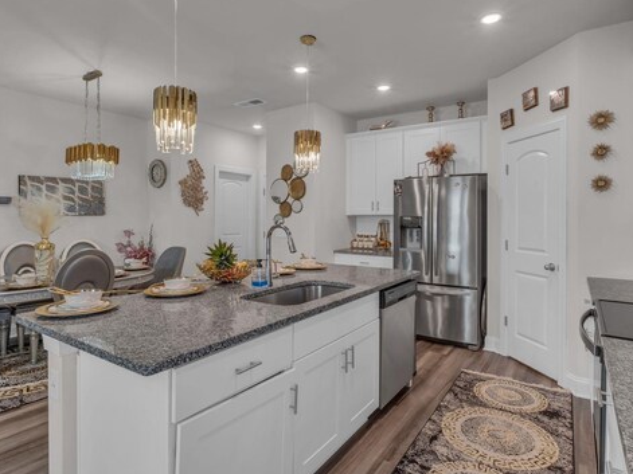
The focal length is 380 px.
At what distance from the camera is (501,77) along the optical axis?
3576mm

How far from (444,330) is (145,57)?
12.4 feet

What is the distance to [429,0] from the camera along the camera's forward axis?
7.70 feet

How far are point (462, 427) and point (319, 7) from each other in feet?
9.21

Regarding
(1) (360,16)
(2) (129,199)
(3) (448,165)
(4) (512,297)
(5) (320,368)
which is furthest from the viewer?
(2) (129,199)

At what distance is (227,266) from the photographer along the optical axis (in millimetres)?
2257

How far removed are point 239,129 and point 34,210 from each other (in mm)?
3472

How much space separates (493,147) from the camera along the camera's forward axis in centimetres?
369

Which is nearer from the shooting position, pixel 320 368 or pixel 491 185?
pixel 320 368

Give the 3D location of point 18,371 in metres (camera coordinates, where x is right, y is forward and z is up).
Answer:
(-2.49, 3.22, -1.11)

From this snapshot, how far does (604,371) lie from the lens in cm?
142

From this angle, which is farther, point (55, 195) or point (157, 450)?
point (55, 195)

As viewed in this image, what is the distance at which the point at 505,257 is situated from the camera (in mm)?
3553

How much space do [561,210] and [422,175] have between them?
162 cm

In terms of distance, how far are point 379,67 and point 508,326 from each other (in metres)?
2.67

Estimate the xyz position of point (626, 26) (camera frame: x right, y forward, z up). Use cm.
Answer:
(216, 260, 147)

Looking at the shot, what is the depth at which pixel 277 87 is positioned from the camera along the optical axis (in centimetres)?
396

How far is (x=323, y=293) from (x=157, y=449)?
4.79ft

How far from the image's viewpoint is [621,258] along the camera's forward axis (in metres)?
2.69

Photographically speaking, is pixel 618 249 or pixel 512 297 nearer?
pixel 618 249

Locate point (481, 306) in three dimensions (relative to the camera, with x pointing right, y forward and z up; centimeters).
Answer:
(162, 375, -68)

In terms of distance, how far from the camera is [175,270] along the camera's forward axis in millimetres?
3940

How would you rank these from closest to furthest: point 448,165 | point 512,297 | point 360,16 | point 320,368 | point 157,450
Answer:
point 157,450, point 320,368, point 360,16, point 512,297, point 448,165
